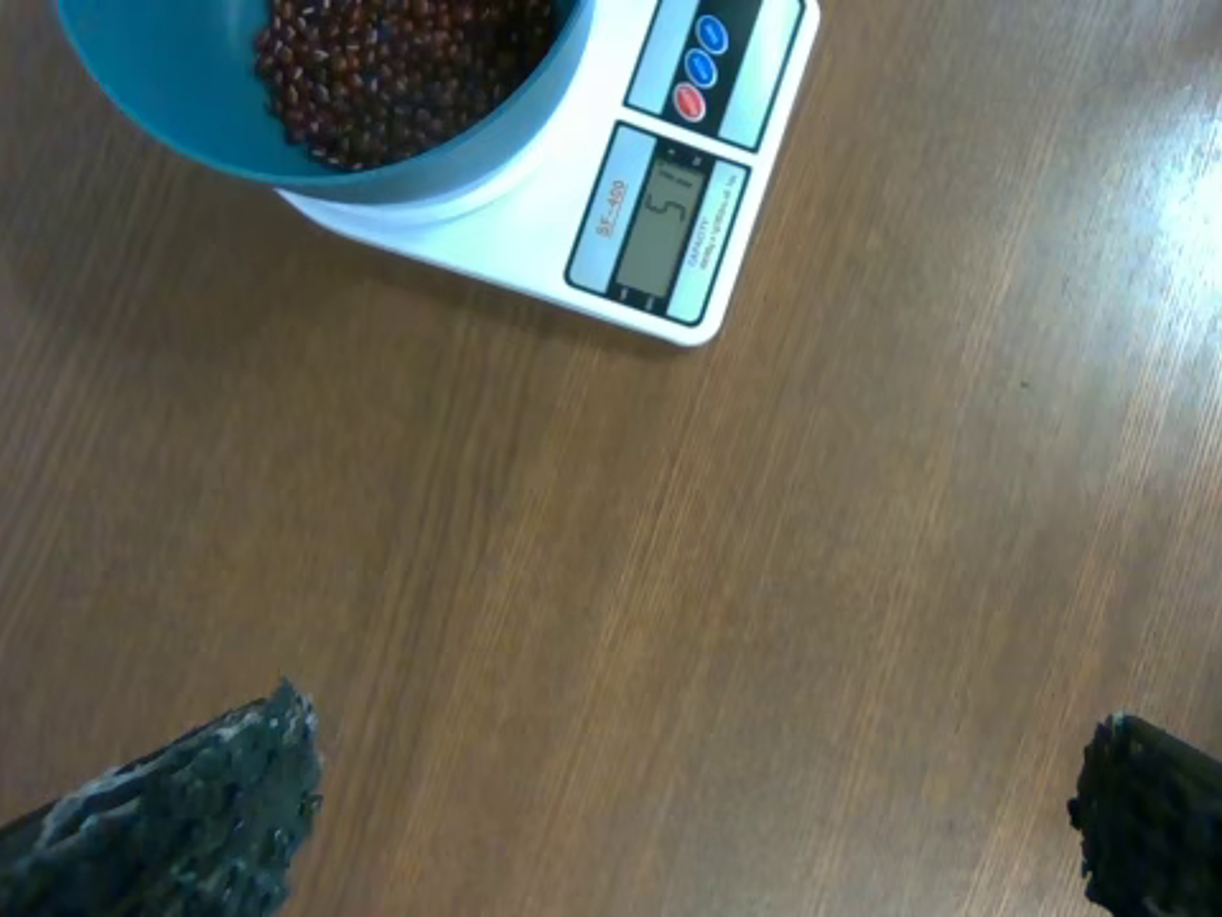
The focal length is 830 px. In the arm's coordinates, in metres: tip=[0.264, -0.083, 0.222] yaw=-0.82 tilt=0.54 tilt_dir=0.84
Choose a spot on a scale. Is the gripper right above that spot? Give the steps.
Scale: at (604, 225)
Going straight down, the gripper lands at: (739, 592)
Gap right in the image ≈ -0.052 m
Gap up in the image ≈ 0.142 m
Image right, in the arm's axes = (cos(yaw), sin(yaw)) = (cos(-0.82), sin(-0.82)) = (0.682, -0.731)
Image up, in the arm's axes = (-sin(yaw), cos(yaw)) = (0.731, 0.682)
Move = gap right × image right + gap up × image up = -0.052 × (0.682, -0.731) + 0.142 × (0.731, 0.682) = (0.068, 0.135) m
Target = tip + move = (0.264, -0.083) + (0.068, 0.135) = (0.332, 0.052) m
Distance to move = √(0.068² + 0.135²) = 0.151 m
Lined up (within 0.02 m)? 0.151 ≥ 0.02, so no
